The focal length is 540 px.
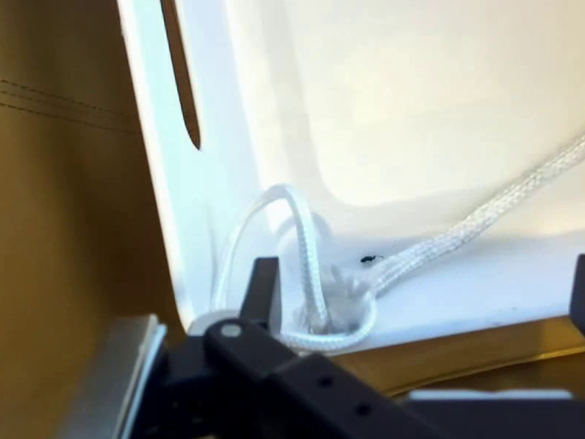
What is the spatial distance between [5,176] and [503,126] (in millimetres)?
280

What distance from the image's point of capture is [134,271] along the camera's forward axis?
0.289 meters

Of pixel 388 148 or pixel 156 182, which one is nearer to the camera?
pixel 156 182

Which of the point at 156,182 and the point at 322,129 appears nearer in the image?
the point at 156,182

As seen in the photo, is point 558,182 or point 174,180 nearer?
point 174,180

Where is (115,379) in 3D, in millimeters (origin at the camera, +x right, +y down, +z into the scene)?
(-32, 29, 101)

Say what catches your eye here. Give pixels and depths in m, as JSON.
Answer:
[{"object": "white ribbed plastic bin", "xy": [436, 79], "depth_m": 0.346}]

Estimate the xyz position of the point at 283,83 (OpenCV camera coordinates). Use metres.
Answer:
(-0.006, -0.091, 0.362)

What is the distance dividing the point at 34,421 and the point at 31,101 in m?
0.140

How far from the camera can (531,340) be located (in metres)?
0.347

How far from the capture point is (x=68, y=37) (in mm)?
292

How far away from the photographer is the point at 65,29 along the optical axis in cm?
29.1

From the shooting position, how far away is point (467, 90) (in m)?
0.343

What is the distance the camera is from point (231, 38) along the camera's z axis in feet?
1.193

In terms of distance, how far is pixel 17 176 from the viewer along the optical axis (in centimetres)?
23.6

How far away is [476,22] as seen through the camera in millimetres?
340

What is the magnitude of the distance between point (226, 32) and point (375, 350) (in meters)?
0.232
